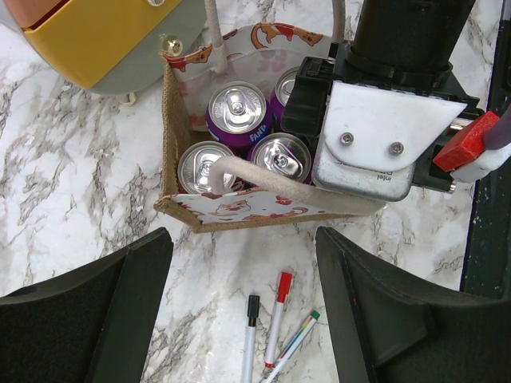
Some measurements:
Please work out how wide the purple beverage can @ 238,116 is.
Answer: I'd say 6.0 cm.
